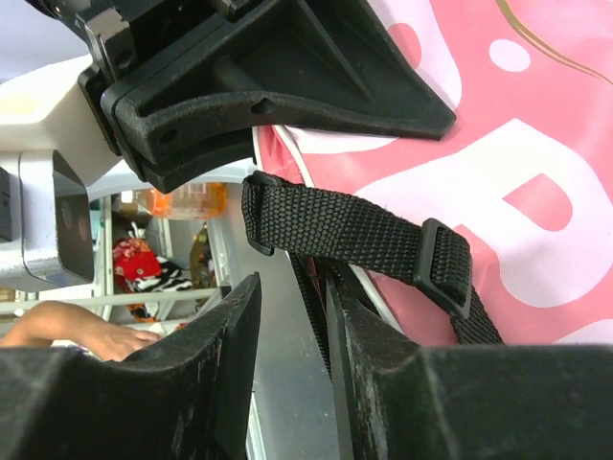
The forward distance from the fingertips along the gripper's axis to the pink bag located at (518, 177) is 33 mm.
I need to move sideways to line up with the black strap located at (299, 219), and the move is 3 mm to the right.
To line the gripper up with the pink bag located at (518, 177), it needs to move 92 mm to the right.
